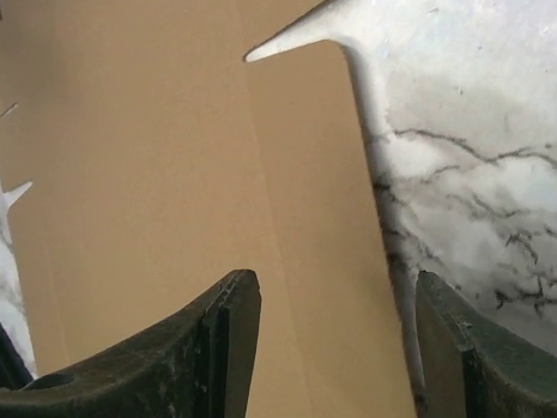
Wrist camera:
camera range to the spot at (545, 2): 5.1in
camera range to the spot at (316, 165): 7.7in
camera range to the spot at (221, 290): 4.9in
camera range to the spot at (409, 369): 7.0in
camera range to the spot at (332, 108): 7.4in
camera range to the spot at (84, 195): 13.6in
